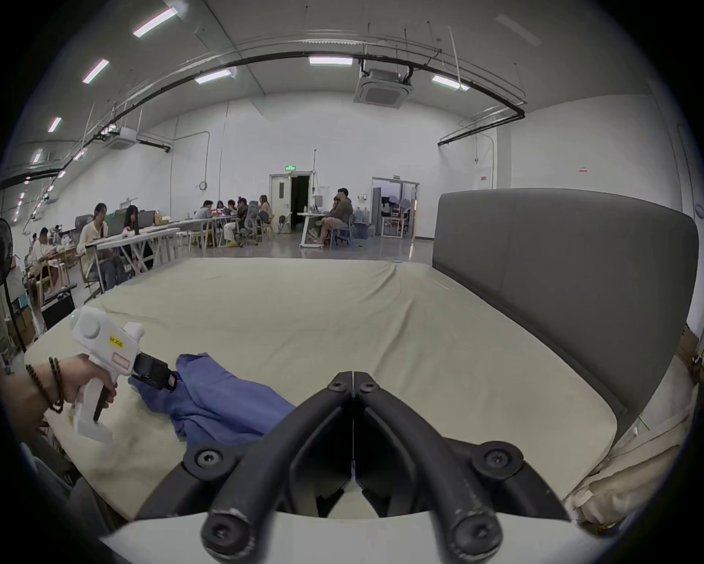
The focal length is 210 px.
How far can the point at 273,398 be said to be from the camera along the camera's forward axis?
28.0 cm

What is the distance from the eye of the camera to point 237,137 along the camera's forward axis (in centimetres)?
546.6

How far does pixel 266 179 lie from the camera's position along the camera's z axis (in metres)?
6.144

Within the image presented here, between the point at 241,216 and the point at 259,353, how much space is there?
4685 mm

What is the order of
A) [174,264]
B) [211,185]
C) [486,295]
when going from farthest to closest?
1. [211,185]
2. [174,264]
3. [486,295]

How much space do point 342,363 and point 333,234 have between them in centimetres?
431.5

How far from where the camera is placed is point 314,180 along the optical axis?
6.368m

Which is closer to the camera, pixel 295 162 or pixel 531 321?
pixel 531 321

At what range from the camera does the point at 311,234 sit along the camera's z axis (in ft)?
15.532

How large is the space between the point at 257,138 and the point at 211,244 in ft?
13.700

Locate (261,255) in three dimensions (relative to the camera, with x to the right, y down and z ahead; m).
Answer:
(-1.700, -0.512, 3.675)

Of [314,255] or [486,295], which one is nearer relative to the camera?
[486,295]

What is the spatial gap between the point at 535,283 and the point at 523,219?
9.54 inches

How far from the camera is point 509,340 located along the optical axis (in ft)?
1.684

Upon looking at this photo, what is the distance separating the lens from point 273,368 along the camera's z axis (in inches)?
15.98

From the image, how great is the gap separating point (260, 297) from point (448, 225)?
112.2 cm

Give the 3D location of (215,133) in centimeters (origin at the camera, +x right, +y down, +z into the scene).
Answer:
(-500.9, -543.7, 524.5)

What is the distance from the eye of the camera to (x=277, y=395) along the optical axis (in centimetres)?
29.2

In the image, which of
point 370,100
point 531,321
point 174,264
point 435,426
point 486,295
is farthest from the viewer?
point 370,100

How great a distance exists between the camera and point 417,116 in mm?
5788

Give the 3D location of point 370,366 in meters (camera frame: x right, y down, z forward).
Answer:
(0.042, 0.186, 0.438)

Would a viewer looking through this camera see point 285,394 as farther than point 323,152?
No

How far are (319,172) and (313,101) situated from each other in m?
2.776
